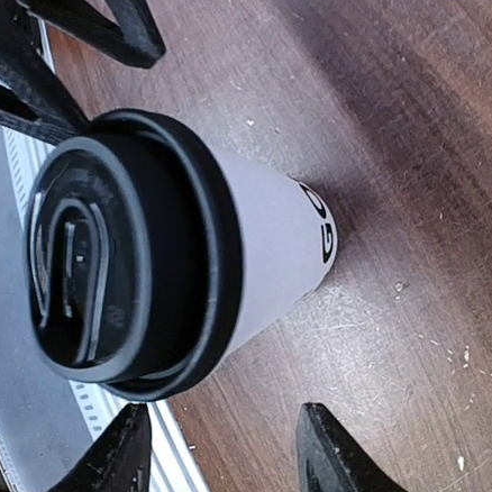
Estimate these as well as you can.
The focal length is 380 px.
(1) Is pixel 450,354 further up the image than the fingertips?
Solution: Yes.
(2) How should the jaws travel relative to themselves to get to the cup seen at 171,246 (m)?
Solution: Roughly 0.012 meters to the left, 0.048 meters up and 0.012 meters forward.
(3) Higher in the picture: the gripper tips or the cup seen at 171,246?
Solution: The cup seen at 171,246 is higher in the picture.
